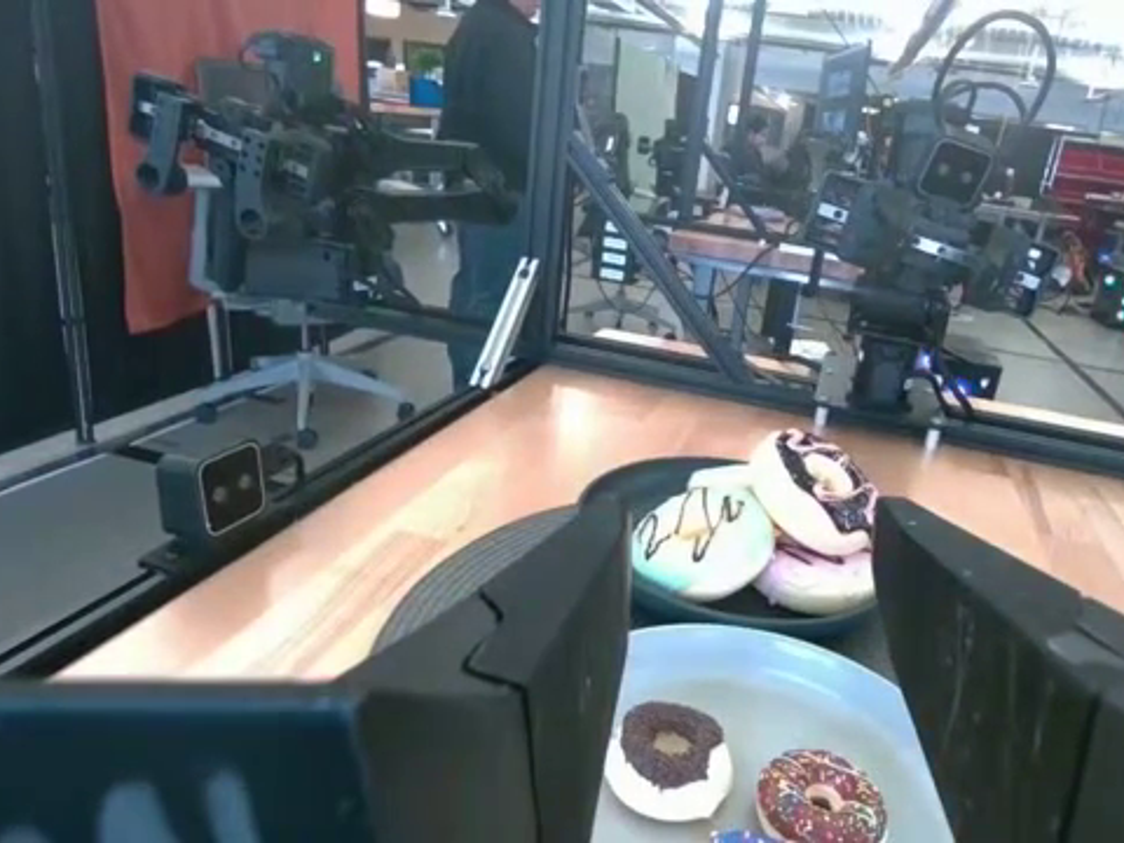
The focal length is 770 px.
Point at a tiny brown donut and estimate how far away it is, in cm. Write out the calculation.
Position in the image: (820, 804)
Edge pixels: (757, 796), (881, 796)
Apparent span = 881 - 757 = 124 px
Actual span ≈ 4.7 cm
Depth = focal length × actual span / apparent span = 770 × 4.7 / 124 = 29.2 cm
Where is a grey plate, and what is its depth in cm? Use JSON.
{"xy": [790, 694], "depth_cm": 35.0}
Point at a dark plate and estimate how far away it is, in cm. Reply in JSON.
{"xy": [649, 481], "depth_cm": 50.9}
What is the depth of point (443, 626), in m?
0.069
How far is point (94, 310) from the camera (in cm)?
234.6
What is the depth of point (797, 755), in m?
0.295
